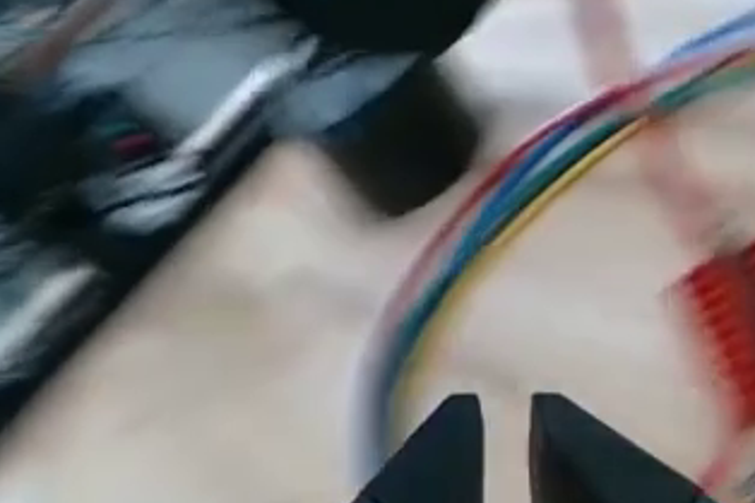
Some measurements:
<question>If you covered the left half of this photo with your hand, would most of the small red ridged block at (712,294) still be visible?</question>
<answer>yes</answer>
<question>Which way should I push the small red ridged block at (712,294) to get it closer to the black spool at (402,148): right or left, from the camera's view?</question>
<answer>left</answer>
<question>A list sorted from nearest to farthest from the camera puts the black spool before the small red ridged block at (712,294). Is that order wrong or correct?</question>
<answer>wrong</answer>
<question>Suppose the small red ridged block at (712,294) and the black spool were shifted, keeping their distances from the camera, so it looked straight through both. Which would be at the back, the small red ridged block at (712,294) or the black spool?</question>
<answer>the black spool</answer>
